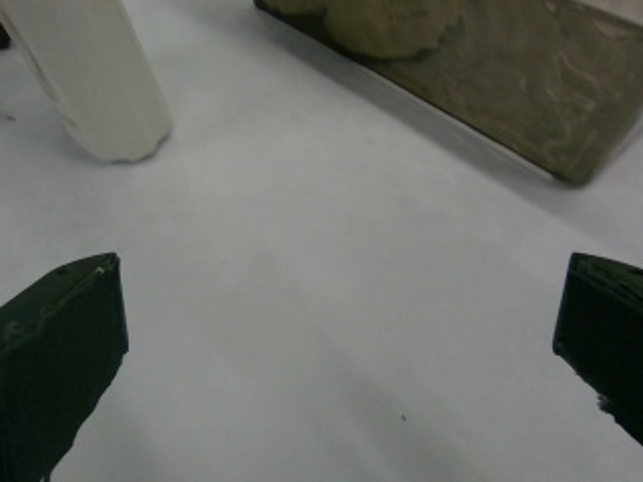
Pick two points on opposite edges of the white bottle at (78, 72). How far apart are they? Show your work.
Physical span ≈ 4.9 cm
Edge pixels: (47, 91), (136, 37)
Span in the image = √((136 − 47)² + (91 − 37)²) = 104 px
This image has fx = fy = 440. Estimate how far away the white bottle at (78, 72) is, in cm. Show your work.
Depth = focal length × physical span ÷ span in the image = 440 × 4.9 ÷ 104 = 20.7 cm
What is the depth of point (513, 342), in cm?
16.8
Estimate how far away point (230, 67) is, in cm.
28.1
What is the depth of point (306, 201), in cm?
21.4
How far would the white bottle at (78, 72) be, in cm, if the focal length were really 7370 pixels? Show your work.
Depth = focal length × physical span ÷ span in the image = 7370 × 4.9 ÷ 104 = 347.2 cm
